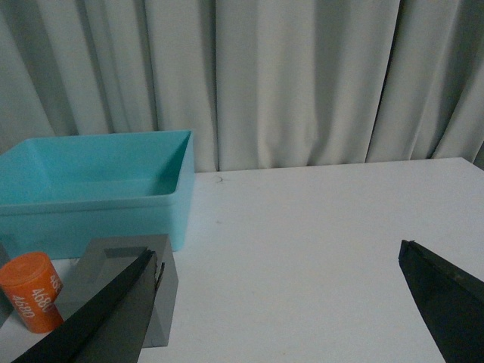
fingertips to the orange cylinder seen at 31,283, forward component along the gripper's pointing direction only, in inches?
Approx. 5.3in.
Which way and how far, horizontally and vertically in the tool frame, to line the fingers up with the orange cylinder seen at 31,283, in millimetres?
223mm to the left / 169mm down.
